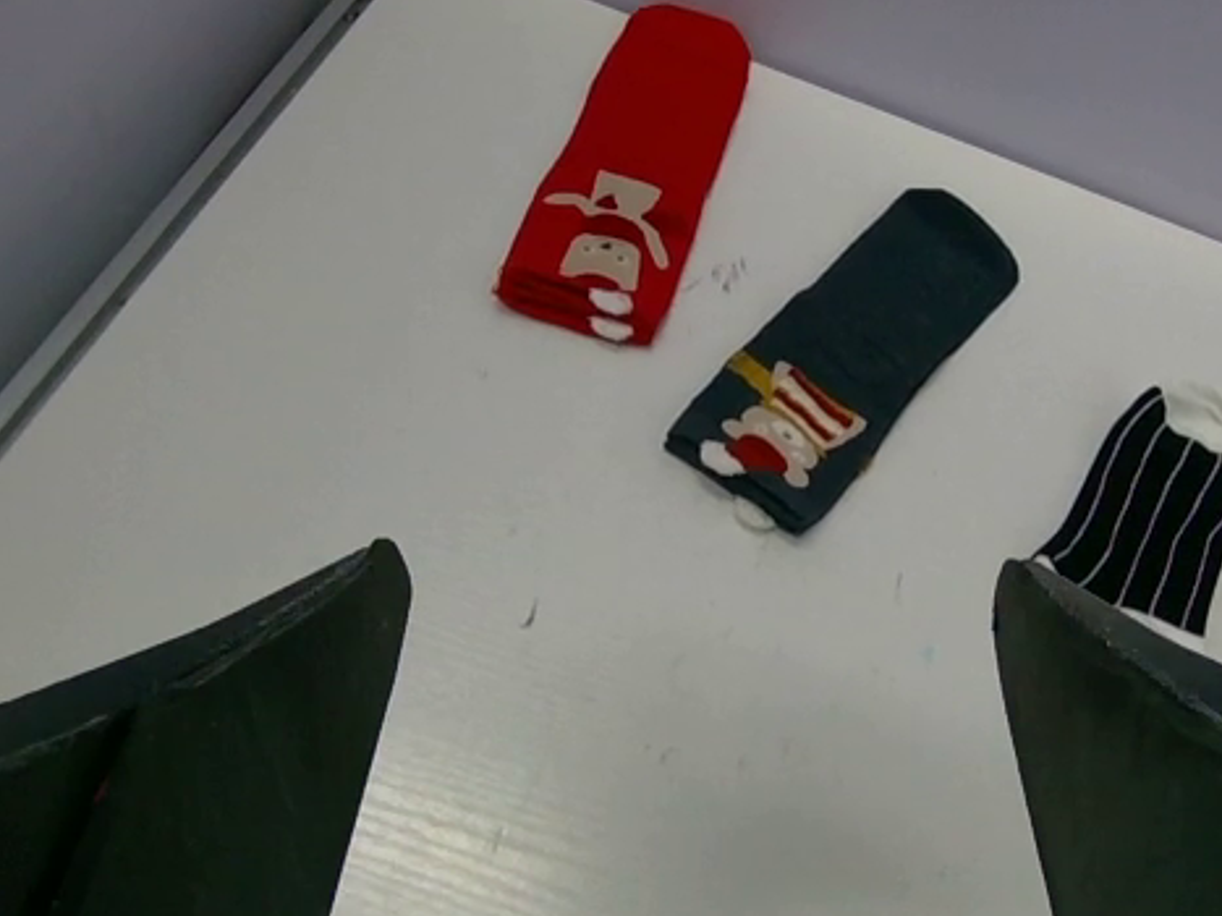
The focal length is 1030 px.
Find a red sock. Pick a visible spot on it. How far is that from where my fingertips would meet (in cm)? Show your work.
Where the fingertips would meet: at (698, 578), depth ~ 14.9 cm
Red sock: at (605, 234), depth ~ 52.1 cm
Ahead = object depth - fingertip depth = 52.1 - 14.9 = 37.2 cm
Right of the fingertips ~ -6.2 cm
Down from the fingertips ~ -13.1 cm
Straight-line distance = sqrt(ahead**2 + right**2 + down**2) = sqrt(37.2**2 + (-6.2)**2 + (-13.1)**2) = 39.9 cm
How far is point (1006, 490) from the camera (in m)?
0.510
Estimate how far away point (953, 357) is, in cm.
54.6
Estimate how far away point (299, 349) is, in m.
0.463
